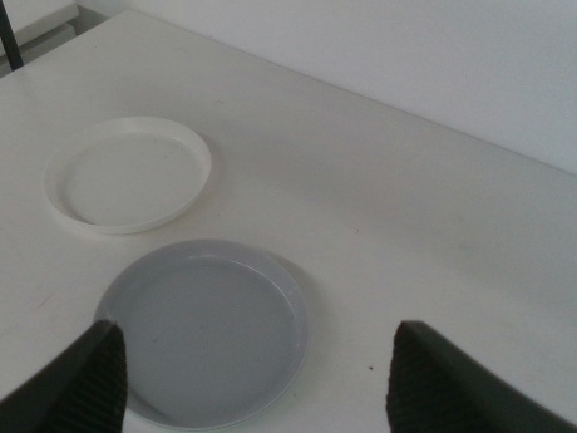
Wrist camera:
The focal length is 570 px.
> Tell me the sideways distance I'd have to cover to line up with the grey bowl seen at (205, 326).
3.0 cm left
> if the hand moves 40 cm straight ahead, does it still fall short of the grey bowl seen at (205, 326)
Answer yes or no.
no
